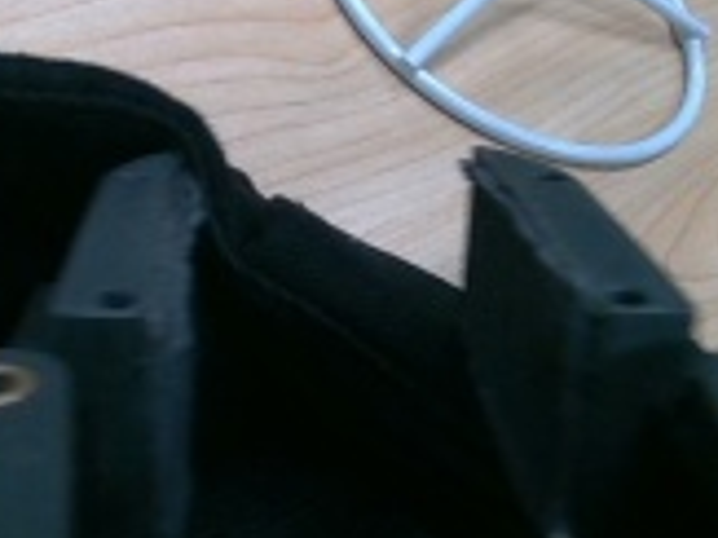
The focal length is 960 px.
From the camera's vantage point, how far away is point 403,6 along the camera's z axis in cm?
27.9

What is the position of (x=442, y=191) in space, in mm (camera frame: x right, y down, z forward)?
(21, -20, 250)

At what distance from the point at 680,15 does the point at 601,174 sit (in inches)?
3.16

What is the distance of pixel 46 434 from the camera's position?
0.061 m

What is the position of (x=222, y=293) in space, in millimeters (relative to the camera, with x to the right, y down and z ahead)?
(-15, 3, 103)

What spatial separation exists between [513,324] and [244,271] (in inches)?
1.14

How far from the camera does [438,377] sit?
0.099m

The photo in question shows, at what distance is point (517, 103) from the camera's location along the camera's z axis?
10.98 inches

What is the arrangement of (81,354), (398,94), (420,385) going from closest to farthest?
(81,354) < (420,385) < (398,94)

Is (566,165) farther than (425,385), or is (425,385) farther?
(566,165)

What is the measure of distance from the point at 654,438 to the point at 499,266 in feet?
0.067

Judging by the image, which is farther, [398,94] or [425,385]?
[398,94]

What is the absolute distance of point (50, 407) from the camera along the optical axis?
64 millimetres

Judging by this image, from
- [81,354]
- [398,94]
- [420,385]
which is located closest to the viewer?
[81,354]

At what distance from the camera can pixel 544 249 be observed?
8.3 centimetres

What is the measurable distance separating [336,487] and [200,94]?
143 mm

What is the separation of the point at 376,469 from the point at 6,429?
0.167 ft

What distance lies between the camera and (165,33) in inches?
9.26

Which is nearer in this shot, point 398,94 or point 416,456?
point 416,456

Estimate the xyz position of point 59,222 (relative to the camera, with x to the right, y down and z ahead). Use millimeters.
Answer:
(-41, -6, 126)

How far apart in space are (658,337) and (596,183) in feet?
0.680

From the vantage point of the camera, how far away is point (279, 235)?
0.350 ft

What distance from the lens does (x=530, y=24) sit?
0.301 m
